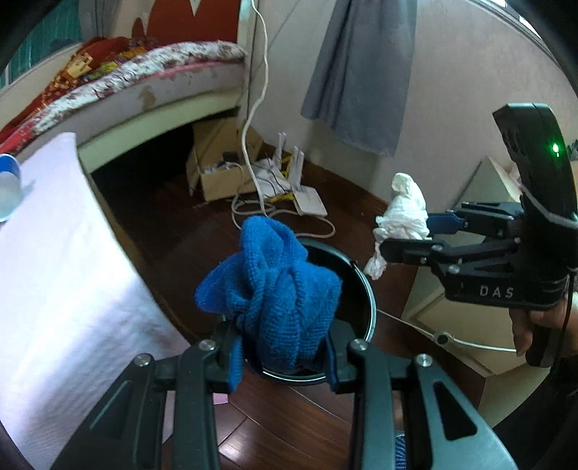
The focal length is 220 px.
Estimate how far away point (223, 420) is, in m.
0.369
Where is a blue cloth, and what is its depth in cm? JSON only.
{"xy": [281, 299], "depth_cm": 8.0}
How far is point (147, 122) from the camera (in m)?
0.523
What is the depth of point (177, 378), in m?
0.056
